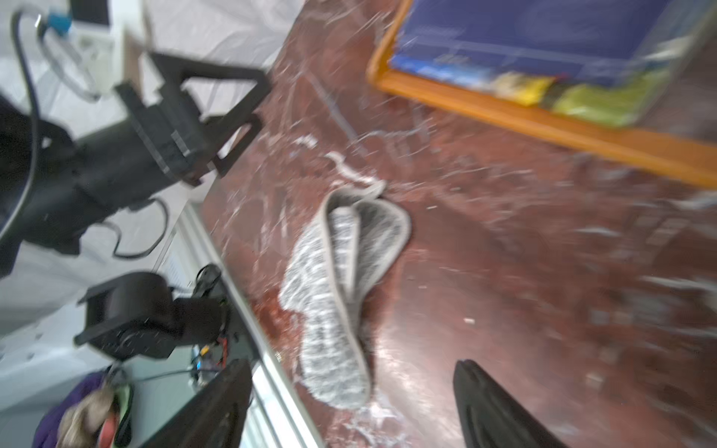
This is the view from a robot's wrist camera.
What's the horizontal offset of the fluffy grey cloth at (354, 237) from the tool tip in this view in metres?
0.002 metres to the right
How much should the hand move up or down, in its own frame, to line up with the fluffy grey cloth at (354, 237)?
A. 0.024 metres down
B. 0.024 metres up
A.
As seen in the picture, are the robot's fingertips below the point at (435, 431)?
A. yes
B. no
B.
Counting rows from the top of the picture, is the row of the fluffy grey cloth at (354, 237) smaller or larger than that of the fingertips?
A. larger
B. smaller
B.
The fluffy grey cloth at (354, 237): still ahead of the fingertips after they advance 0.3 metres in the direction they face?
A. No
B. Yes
A.
